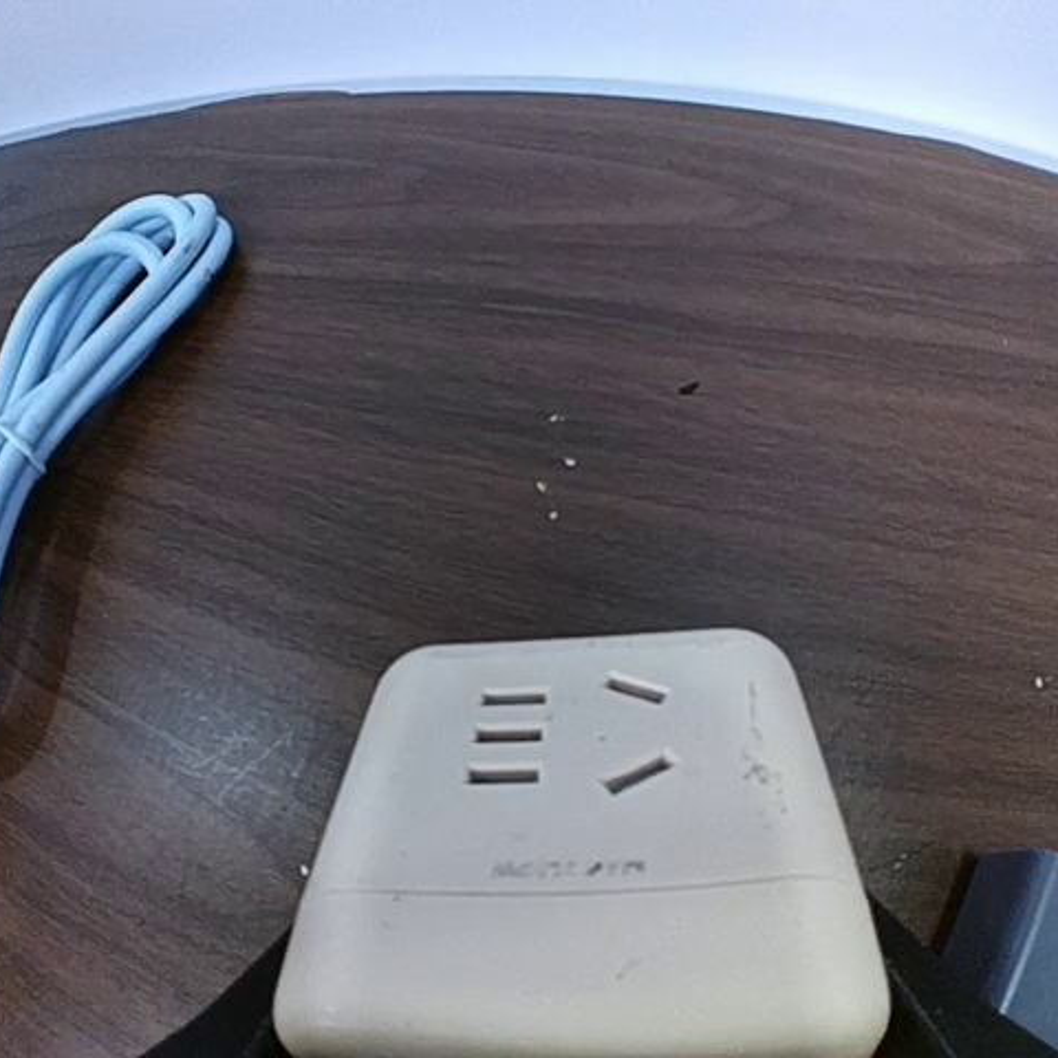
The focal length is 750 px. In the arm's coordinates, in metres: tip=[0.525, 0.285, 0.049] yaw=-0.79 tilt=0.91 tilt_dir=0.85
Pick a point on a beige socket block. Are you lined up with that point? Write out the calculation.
Beige socket block: pixel (580, 860)
Going straight down, the gripper lands at: (591, 924)
Gap right in the image: about 0.002 m
Gap up in the image: about 0.008 m
Image right, in the arm's axes = (cos(yaw), sin(yaw)) = (cos(-0.79), sin(-0.79)) = (0.704, -0.710)
Image up, in the arm's axes = (-sin(yaw), cos(yaw)) = (0.710, 0.704)
Move = gap right * image right + gap up * image up = 0.002 * (0.704, -0.710) + 0.008 * (0.710, 0.704) = (0.007, 0.004) m
New position = tip + move = (0.525, 0.285) + (0.007, 0.004) = (0.532, 0.289) m
Distance to move = sqrt(0.007^2 + 0.004^2) = 0.008 m
Lined up (within 0.02 m)? 0.008 < 0.02, so yes
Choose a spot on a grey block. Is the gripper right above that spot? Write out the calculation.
Grey block: pixel (1048, 944)
Going straight down, the gripper lands at: (591, 924)
Gap right in the image: about 0.069 m
Gap up in the image: about -0.012 m
Image right, in the arm's axes = (cos(yaw), sin(yaw)) = (cos(-0.79), sin(-0.79)) = (0.704, -0.710)
Image up, in the arm's axes = (-sin(yaw), cos(yaw)) = (0.710, 0.704)
Move = gap right * image right + gap up * image up = 0.069 * (0.704, -0.710) + (-0.012) * (0.710, 0.704) = (0.040, -0.057) m
New position = tip + move = (0.525, 0.285) + (0.040, -0.057) = (0.565, 0.228) m
Distance to move = sqrt(0.040^2 + (-0.057)^2) = 0.070 m
Lined up (within 0.02 m)? 0.070 >= 0.02, so no
